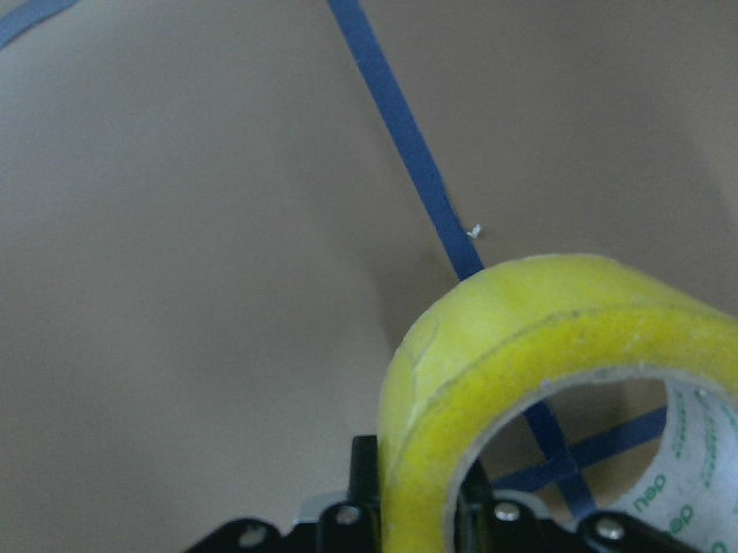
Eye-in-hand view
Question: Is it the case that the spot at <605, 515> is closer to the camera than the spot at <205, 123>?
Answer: Yes

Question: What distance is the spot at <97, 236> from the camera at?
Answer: 20.5 centimeters

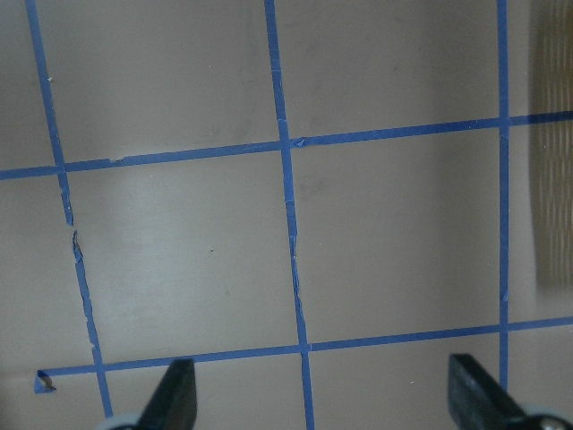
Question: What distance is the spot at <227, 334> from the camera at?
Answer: 49.0 centimeters

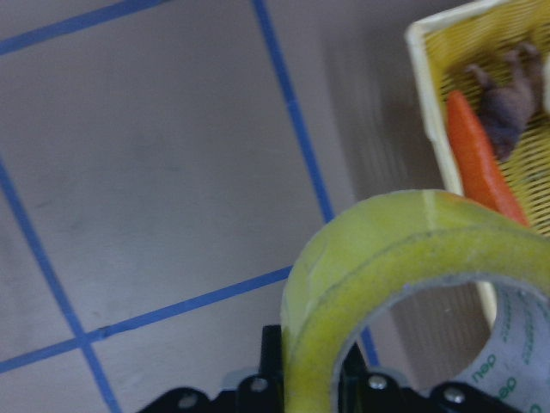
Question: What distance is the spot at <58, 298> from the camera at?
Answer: 33.6 centimeters

